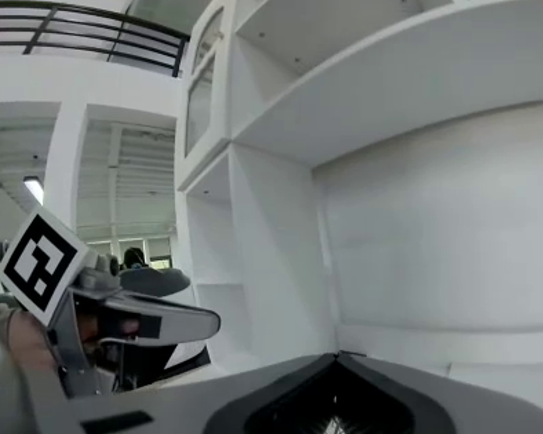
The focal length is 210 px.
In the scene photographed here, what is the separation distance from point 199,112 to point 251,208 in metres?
0.328

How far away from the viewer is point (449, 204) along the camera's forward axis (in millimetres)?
306

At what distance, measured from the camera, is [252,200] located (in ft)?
1.342

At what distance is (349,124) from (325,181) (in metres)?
0.202

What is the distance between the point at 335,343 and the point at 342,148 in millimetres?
487

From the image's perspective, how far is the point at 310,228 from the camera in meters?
0.495

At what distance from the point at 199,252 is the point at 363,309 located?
1.527 ft

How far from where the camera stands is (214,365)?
1.716ft

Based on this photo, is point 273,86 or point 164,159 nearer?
point 273,86

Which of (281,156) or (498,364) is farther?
(281,156)

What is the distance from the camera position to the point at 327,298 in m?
0.477

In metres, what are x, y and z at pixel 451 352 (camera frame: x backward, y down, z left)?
(-0.243, 0.256, -0.333)

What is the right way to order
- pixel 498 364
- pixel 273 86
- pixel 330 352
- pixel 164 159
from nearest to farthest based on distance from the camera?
pixel 498 364 → pixel 330 352 → pixel 273 86 → pixel 164 159

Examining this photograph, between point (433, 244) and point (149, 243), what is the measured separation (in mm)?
7234

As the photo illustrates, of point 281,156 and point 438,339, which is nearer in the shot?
point 438,339

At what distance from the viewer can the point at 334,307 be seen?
19.51 inches

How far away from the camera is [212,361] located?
0.524 metres

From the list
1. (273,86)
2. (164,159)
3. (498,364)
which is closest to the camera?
(498,364)

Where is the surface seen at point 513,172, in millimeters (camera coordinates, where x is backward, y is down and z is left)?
(-213, -108, -409)

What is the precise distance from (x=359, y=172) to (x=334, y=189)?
8.0 centimetres

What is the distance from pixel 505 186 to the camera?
22.4cm

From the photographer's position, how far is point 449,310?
280mm

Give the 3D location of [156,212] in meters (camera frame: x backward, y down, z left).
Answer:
(-5.064, -0.162, 2.751)
